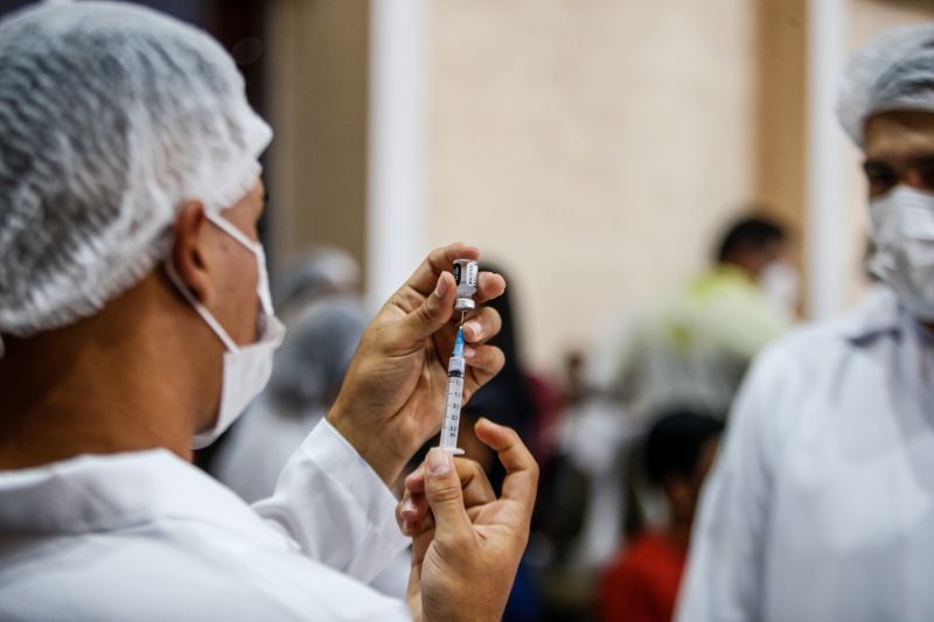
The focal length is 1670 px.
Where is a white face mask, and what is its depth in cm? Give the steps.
Pixel: (236, 356)
Opposite edges: (222, 433), (241, 232)
Size in pixels = √((241 − 222)² + (433 − 232)²) = 202 px
Real size ≈ 14.1 cm
Depth = focal length × real size ÷ size in pixels = 1670 × 14.1 ÷ 202 = 116.6 cm
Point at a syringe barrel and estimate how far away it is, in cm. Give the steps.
Pixel: (453, 403)
Opposite edges: (448, 449), (457, 356)
Size in pixels = √((457 − 448)² + (449 − 356)²) = 93 px
Real size ≈ 6.3 cm
Depth = focal length × real size ÷ size in pixels = 1670 × 6.3 ÷ 93 = 113.1 cm
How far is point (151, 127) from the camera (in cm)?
105.0
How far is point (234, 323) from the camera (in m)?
1.13
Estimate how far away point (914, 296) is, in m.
1.41
